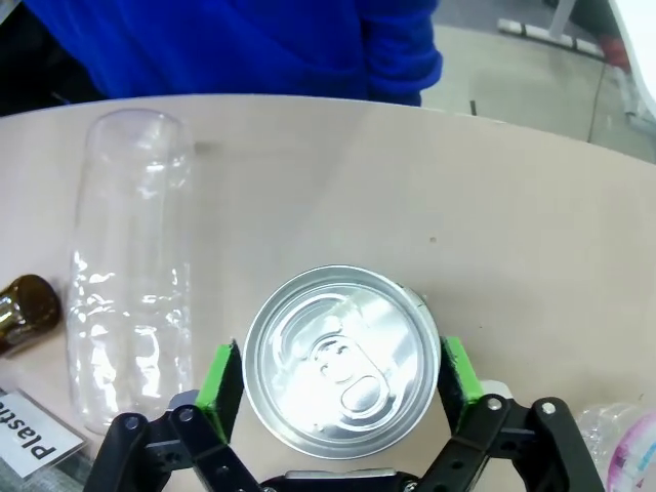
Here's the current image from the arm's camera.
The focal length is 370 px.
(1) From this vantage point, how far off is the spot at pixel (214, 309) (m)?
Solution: About 0.241 m
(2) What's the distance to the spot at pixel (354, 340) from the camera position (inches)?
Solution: About 3.9 in
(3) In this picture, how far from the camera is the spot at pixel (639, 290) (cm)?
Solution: About 19.4 cm
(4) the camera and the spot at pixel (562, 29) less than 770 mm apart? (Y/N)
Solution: N
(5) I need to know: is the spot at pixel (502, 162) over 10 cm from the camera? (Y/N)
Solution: Y
